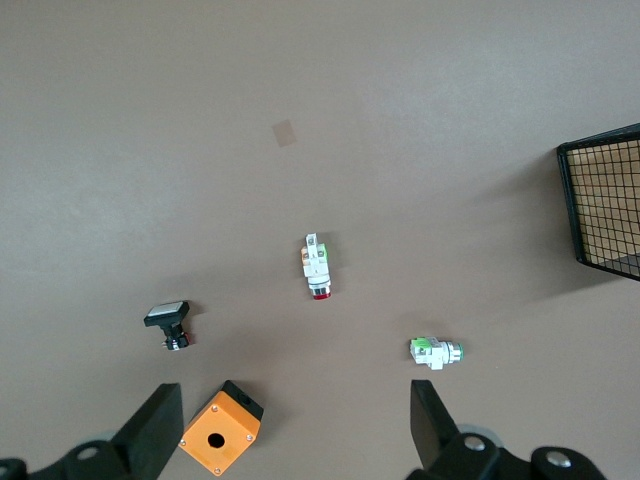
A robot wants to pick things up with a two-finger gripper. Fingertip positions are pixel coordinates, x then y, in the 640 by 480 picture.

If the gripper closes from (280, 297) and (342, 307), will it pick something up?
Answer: No

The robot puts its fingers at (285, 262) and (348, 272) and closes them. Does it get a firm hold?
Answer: Yes

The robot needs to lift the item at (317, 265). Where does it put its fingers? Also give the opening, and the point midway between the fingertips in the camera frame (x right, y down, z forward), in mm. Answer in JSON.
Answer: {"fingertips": [[297, 268], [335, 262]], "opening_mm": 50, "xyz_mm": [-8, 27, 508]}

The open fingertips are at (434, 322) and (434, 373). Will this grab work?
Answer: Yes

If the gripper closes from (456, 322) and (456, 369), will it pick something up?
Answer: Yes

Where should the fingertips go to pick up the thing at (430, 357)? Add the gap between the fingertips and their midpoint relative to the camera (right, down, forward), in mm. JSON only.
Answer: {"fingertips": [[402, 346], [465, 349]], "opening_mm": 85, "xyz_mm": [150, 140, 523]}

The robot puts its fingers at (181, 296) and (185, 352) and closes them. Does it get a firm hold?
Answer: Yes

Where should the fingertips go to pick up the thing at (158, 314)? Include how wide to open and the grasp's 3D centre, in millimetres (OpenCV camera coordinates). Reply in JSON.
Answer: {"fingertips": [[138, 310], [200, 324]], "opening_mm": 85, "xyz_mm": [-208, 99, 524]}

